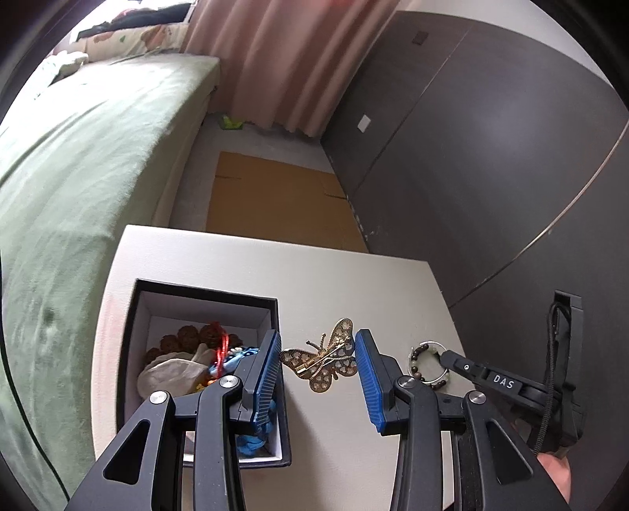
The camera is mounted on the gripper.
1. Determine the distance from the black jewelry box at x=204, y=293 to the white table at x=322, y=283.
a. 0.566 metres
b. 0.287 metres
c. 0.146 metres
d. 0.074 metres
c
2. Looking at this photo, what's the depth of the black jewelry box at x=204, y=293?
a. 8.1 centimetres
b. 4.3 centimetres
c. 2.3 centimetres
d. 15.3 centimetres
d
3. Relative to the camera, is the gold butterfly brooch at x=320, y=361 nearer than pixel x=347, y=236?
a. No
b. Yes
b
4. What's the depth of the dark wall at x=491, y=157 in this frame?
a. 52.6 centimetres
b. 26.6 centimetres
a
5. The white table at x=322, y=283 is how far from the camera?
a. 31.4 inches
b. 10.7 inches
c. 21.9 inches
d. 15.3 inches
b
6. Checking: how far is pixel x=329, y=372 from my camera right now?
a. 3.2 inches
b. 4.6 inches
b
